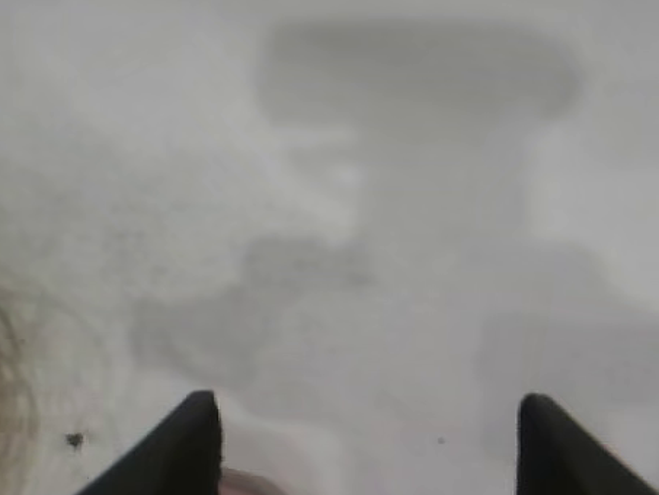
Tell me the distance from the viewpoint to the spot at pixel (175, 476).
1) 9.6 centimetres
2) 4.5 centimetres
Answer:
1)
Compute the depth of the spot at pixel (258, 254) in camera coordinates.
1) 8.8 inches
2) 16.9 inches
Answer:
1)
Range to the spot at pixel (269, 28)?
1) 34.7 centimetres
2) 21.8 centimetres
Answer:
2)
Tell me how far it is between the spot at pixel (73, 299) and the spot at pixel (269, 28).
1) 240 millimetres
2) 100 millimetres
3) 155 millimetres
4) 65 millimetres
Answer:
2)
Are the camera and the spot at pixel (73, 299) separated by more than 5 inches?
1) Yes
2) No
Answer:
1)
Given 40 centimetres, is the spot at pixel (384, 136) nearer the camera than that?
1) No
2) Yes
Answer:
2)
